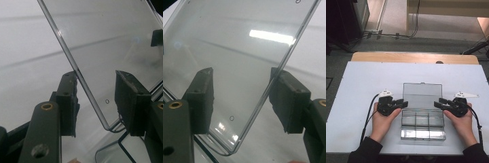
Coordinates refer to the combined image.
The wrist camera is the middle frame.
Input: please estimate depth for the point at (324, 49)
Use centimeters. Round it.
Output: about 16 centimeters
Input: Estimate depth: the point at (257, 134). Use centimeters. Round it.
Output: about 13 centimeters
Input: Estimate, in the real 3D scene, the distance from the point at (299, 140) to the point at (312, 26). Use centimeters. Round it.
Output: about 14 centimeters
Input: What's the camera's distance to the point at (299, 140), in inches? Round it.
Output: about 5 inches
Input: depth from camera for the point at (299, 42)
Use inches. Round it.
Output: about 7 inches
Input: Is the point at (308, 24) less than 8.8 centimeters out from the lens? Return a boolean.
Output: false
